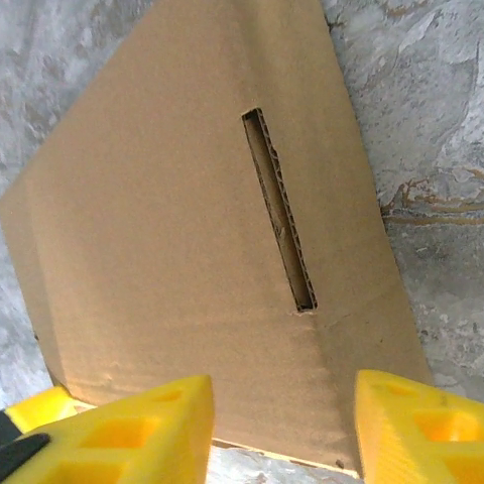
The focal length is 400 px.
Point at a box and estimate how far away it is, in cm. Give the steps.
Position in the image: (193, 224)
Edge pixels: (136, 26), (259, 448)
Span in pixels = √((259 − 136)² + (448 − 26)²) = 440 px
True span ≈ 15.5 cm
Distance = focal length × true span / span in pixels = 400 × 15.5 / 440 = 14.1 cm
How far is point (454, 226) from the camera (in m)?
0.13
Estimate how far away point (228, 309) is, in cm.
13.3
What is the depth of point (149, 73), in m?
0.14
